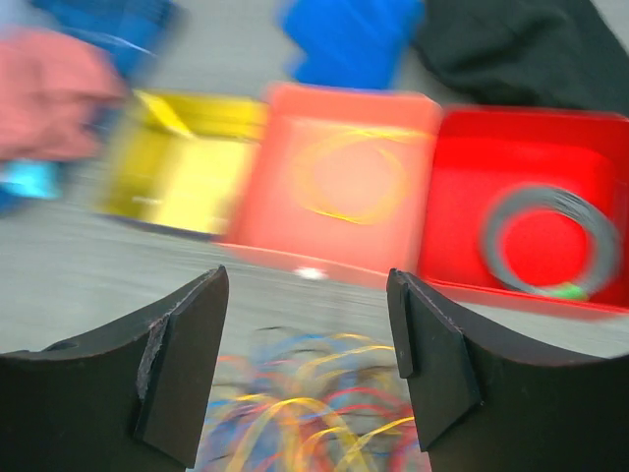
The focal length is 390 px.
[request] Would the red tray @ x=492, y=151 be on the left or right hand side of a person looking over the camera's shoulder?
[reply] right
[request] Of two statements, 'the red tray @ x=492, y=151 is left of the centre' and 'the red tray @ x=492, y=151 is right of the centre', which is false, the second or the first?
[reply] the first
